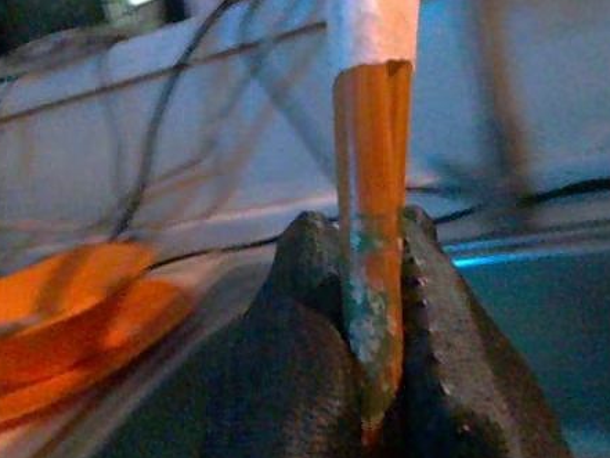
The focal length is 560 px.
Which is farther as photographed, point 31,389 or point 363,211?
point 31,389

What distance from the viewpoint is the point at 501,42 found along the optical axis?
446 mm

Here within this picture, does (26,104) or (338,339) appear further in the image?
(26,104)

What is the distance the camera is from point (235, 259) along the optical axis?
572 millimetres

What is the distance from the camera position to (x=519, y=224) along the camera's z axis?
0.453 m

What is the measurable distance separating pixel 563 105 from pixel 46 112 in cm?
54.0

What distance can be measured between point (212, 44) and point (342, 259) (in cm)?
49.6

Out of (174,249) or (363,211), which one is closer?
(363,211)

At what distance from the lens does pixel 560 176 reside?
47.8 centimetres

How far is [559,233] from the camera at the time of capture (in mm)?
429

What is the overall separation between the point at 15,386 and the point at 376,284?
0.441m

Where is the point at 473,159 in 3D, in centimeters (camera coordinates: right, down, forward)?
(14.7, -6.0, 48.2)

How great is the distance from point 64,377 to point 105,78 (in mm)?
312

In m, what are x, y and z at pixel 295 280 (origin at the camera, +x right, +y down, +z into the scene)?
(-0.001, 0.007, 0.075)

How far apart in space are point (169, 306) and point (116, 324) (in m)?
0.043

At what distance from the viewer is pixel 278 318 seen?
2.66 inches

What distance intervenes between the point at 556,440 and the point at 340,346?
24mm

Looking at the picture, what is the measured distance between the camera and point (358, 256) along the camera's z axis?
0.220 feet

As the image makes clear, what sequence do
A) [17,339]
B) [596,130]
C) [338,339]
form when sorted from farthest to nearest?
[596,130] → [17,339] → [338,339]

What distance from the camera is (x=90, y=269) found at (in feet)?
1.715

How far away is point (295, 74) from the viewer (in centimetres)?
51.6

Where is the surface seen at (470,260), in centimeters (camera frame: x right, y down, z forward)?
(13.0, 2.4, 43.8)

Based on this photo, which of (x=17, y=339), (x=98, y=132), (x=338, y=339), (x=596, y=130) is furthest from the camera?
(x=98, y=132)
